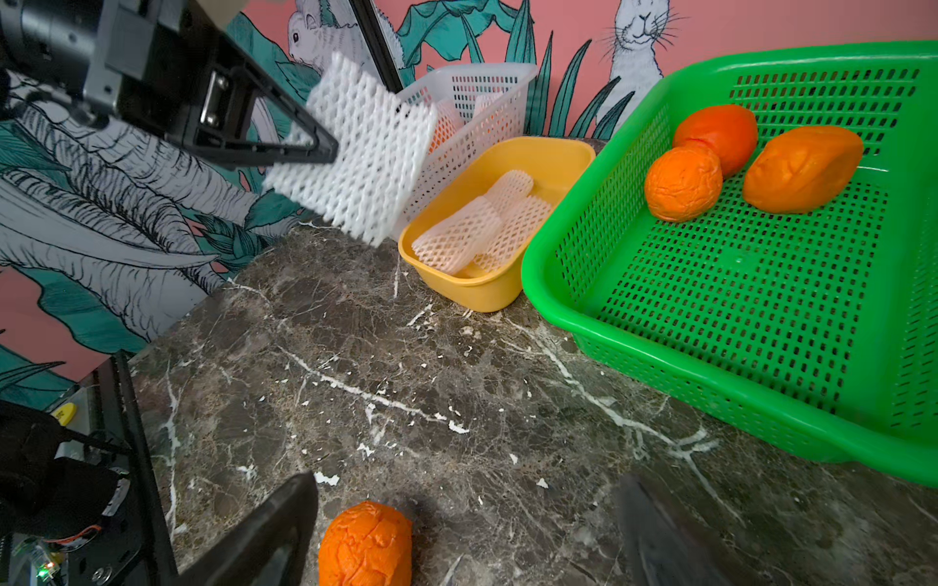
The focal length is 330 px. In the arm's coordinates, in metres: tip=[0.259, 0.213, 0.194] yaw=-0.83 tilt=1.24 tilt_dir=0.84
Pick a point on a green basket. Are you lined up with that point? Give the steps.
Green basket: pixel (770, 316)
Where the gripper would land, going straight down: (542, 576)
Gap right in the picture ≈ 0.215 m
Gap up in the picture ≈ 0.155 m
Picture right, in the arm's axes = (cos(yaw), sin(yaw)) = (cos(-0.83), sin(-0.83)) = (0.675, -0.738)
Picture up, in the arm's axes = (-sin(yaw), cos(yaw)) = (0.738, 0.675)
Move = gap right × picture right + gap up × picture up = 0.215 × (0.675, -0.738) + 0.155 × (0.738, 0.675) = (0.260, -0.054) m
Goal = tip + move = (0.259, 0.213) + (0.260, -0.054) = (0.519, 0.159) m
Length of the move = √(0.260² + (-0.054)²) = 0.266 m
Lined up (within 0.02 m)? 0.266 ≥ 0.02, so no
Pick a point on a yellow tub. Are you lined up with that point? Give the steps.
Yellow tub: pixel (555, 161)
Where the gripper would land, going straight down: (542, 576)
Gap right in the picture ≈ 0.087 m
Gap up in the picture ≈ 0.408 m
Picture right, in the arm's axes = (cos(yaw), sin(yaw)) = (cos(-0.83), sin(-0.83)) = (0.675, -0.738)
Picture up, in the arm's axes = (-sin(yaw), cos(yaw)) = (0.738, 0.675)
Move = gap right × picture right + gap up × picture up = 0.087 × (0.675, -0.738) + 0.408 × (0.738, 0.675) = (0.360, 0.211) m
Goal = tip + move = (0.259, 0.213) + (0.360, 0.211) = (0.619, 0.424) m
Length of the move = √(0.360² + 0.211²) = 0.417 m
Lined up (within 0.02 m)? 0.417 ≥ 0.02, so no
